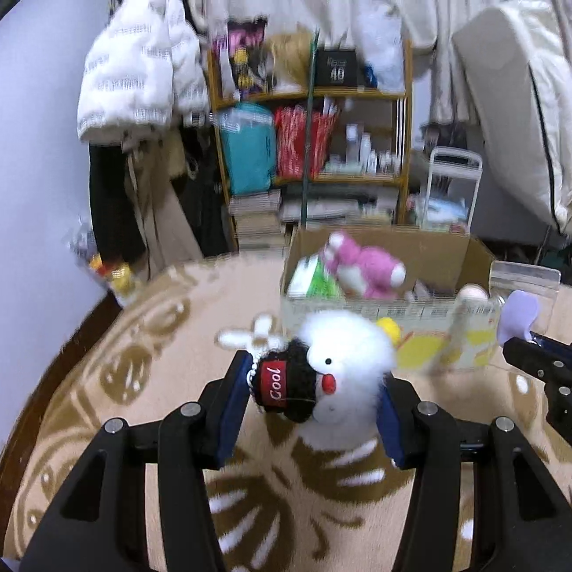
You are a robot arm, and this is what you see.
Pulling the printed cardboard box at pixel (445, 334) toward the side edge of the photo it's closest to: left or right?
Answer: Right
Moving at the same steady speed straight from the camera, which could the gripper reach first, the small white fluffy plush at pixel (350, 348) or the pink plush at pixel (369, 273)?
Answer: The small white fluffy plush
